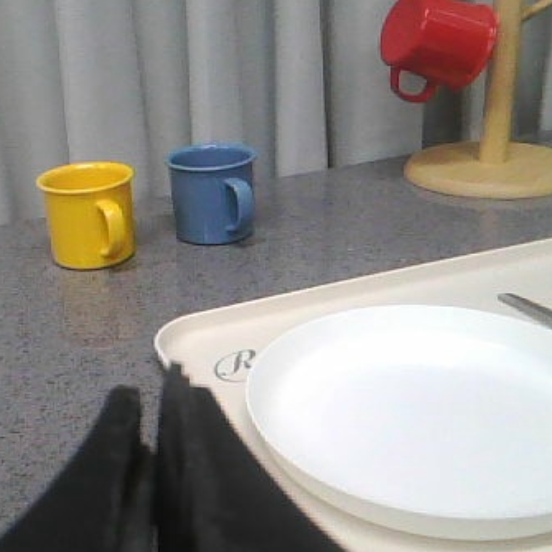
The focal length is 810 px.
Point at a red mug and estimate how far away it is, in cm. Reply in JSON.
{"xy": [439, 37], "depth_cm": 66.9}
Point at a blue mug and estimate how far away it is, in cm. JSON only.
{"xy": [213, 196], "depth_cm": 64.4}
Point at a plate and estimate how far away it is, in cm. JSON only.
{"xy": [435, 421], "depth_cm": 40.4}
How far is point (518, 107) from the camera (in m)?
0.89
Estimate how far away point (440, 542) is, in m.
0.33
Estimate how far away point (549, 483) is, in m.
0.35
